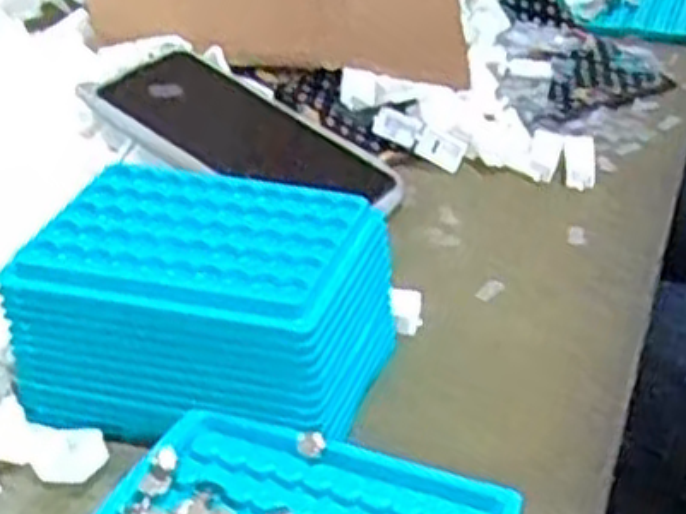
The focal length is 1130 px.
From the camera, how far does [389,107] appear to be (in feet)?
2.158

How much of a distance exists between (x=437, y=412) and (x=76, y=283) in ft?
0.515

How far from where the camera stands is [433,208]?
60.9 centimetres

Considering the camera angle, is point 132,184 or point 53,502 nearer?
point 53,502

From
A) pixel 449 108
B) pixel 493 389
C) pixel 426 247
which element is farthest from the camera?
pixel 449 108

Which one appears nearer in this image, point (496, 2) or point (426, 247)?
point (426, 247)

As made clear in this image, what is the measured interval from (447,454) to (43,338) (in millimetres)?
167

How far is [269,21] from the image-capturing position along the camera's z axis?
0.680 m

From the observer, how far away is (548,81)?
2.361 feet

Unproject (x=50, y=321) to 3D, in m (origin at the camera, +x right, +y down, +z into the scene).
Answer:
(-0.113, 0.025, 0.449)

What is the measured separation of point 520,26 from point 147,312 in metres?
0.443

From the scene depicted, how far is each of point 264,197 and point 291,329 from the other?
8.8 centimetres

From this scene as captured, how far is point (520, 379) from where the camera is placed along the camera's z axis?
1.608 feet

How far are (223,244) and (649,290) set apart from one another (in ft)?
0.700

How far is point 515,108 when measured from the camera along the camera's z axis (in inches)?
26.49

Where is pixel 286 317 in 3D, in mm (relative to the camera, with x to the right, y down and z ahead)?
(-20, 22, 414)

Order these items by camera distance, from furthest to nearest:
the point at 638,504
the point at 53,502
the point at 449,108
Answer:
the point at 638,504
the point at 449,108
the point at 53,502

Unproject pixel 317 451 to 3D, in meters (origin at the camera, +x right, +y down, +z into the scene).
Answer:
(-0.009, 0.071, 0.417)

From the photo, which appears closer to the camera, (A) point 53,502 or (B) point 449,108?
(A) point 53,502

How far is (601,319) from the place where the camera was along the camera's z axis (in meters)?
0.518

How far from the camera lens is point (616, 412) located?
457 millimetres

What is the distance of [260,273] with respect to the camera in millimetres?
432

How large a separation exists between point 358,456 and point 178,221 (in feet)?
0.414
